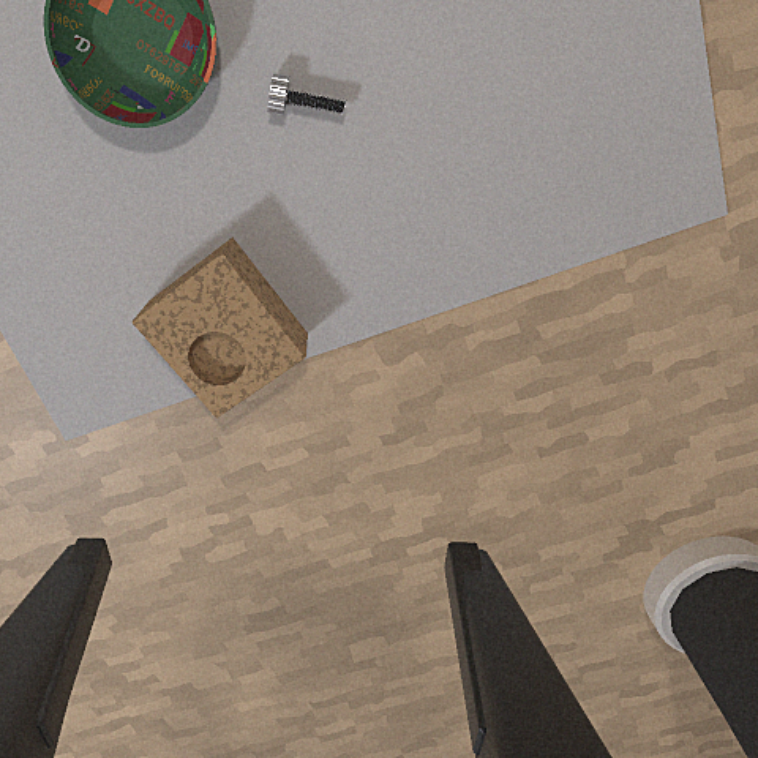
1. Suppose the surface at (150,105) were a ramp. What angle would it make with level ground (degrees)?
About 49 deg.
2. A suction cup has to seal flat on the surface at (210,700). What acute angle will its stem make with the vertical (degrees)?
About 0 deg.
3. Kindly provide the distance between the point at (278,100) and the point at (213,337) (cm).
About 12.8 centimetres.
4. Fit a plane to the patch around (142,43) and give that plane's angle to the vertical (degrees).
About 90 deg.
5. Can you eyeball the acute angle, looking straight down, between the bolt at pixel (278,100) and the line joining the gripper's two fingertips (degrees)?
About 10 deg.
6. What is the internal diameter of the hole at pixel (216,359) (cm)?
About 3.2 centimetres.
